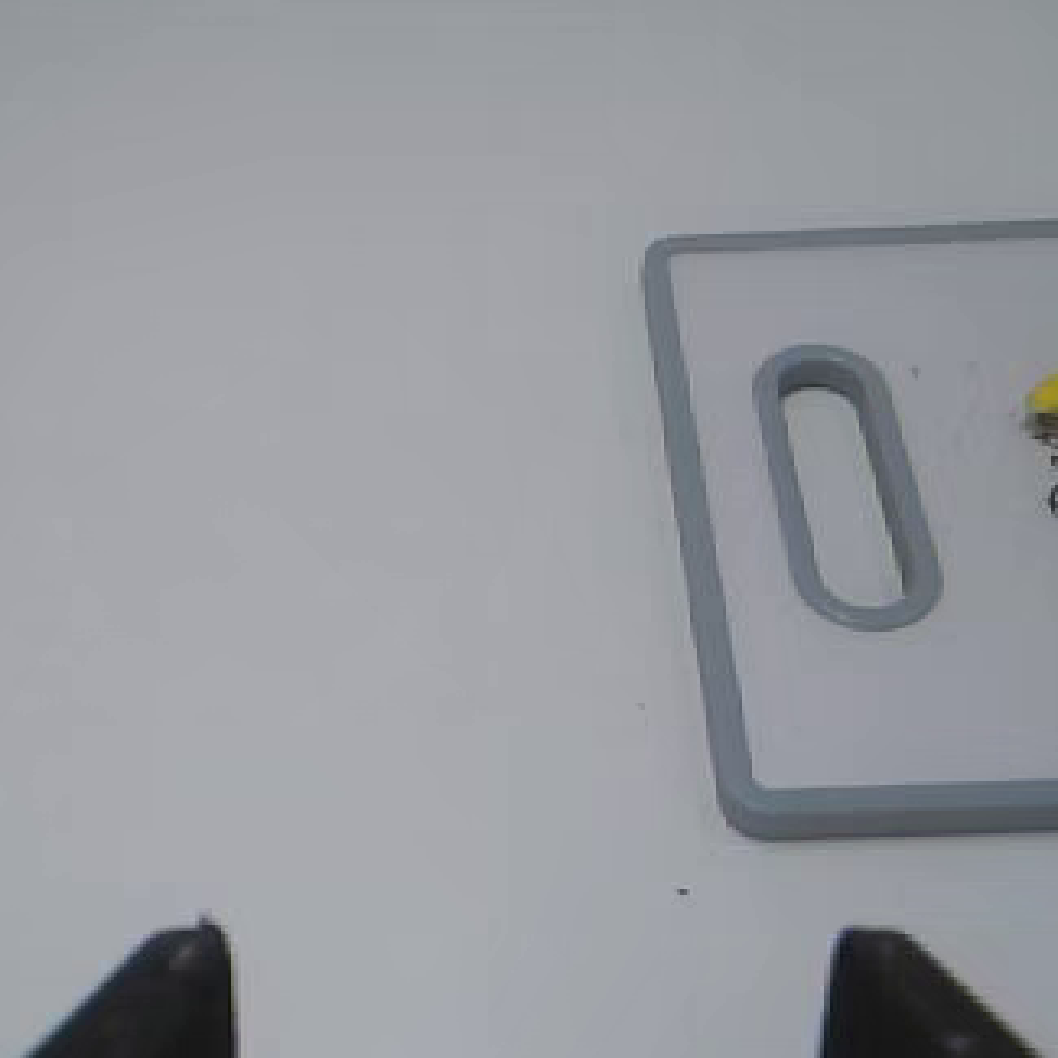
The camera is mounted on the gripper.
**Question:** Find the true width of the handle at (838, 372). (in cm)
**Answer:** The true width of the handle at (838, 372) is 4.0 centimetres.

